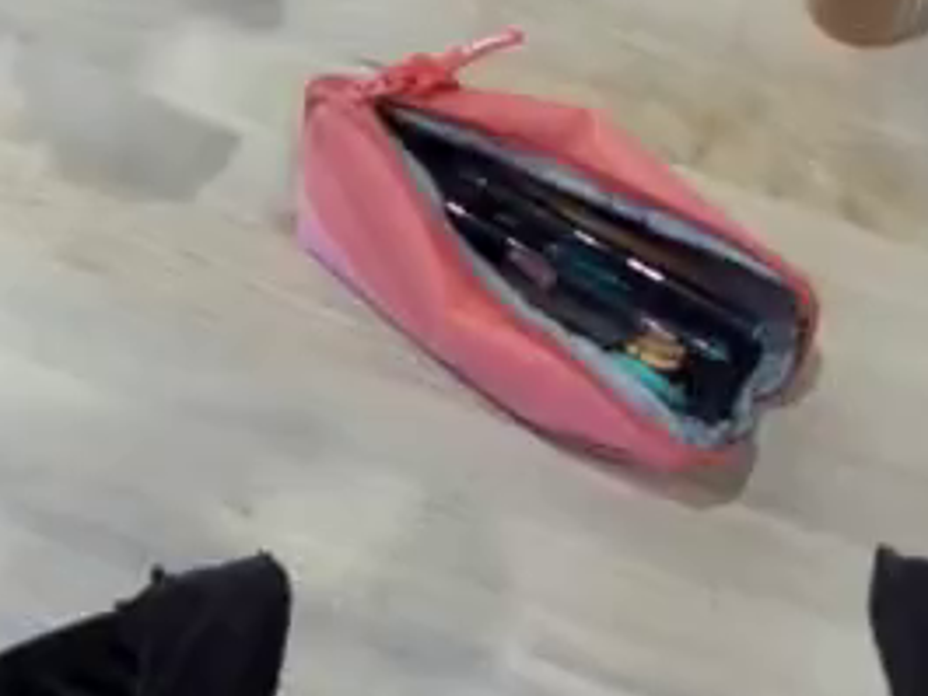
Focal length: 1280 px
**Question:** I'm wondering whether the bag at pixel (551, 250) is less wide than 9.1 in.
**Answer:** yes

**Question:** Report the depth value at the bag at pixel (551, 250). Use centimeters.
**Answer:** 51.8 cm

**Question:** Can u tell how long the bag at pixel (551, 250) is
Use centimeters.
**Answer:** 21.4 cm

